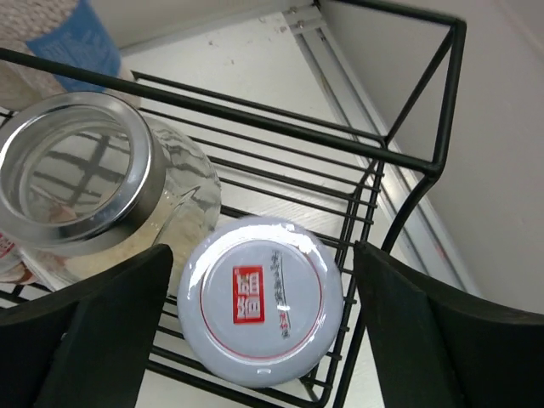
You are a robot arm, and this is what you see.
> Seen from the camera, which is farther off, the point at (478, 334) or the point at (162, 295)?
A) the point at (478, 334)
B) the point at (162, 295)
B
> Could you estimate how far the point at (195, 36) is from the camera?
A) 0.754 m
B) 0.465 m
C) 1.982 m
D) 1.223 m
B
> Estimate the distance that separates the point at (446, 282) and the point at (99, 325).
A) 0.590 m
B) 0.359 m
B
